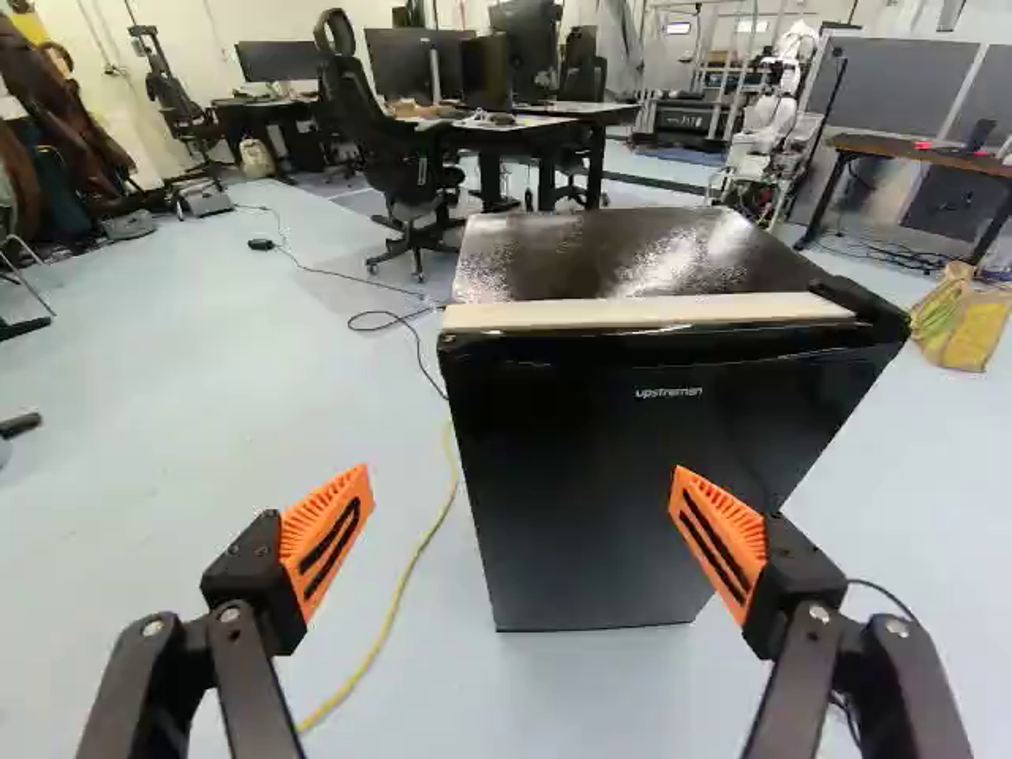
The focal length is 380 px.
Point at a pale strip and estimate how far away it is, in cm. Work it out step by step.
Pixel: (649, 310)
Edges: (440, 320), (838, 305)
Apparent size = √((838 − 440)² + (320 − 305)²) = 398 px
Actual size ≈ 42.3 cm
Distance = focal length × actual size ÷ apparent size = 380 × 42.3 ÷ 398 = 40.4 cm
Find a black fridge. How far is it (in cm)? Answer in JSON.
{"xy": [601, 492], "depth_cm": 51.7}
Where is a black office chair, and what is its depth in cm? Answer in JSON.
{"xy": [397, 151], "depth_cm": 183.1}
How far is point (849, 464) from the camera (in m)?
1.263
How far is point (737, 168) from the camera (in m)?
2.465
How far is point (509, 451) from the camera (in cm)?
45.5
